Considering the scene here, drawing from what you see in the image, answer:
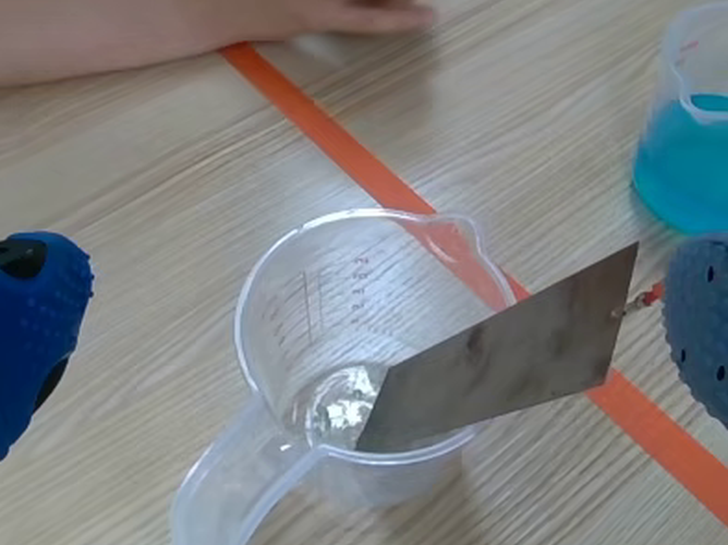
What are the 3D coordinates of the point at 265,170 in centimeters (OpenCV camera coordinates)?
(-5.4, -5.6, 39.2)

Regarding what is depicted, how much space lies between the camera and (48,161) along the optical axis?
0.392m

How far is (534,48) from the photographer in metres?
0.457

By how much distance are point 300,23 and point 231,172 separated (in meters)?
0.104

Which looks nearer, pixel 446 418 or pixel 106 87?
pixel 446 418

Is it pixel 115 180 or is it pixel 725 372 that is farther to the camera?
pixel 115 180

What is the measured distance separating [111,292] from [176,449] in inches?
3.50

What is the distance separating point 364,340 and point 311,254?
74mm

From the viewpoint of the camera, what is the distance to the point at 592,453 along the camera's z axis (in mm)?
305

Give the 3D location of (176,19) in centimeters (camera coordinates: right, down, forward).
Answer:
(-11.5, -15.5, 42.9)

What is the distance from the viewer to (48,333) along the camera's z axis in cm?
10.0

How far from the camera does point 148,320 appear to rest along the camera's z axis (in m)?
0.336

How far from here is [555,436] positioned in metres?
0.308

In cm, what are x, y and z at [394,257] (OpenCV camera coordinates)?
(1.1, -0.6, 27.1)

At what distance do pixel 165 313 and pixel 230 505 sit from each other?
0.143 metres

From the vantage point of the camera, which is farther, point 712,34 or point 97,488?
point 712,34

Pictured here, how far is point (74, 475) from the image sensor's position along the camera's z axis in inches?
11.50

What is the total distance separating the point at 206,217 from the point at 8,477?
0.501 feet

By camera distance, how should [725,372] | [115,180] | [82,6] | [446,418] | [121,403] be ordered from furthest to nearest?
[82,6] → [115,180] → [121,403] → [446,418] → [725,372]

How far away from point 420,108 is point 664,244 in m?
0.152

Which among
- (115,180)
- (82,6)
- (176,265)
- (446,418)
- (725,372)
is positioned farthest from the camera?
(82,6)

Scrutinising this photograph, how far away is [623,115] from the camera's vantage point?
1.386 ft

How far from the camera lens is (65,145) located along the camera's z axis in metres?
0.400
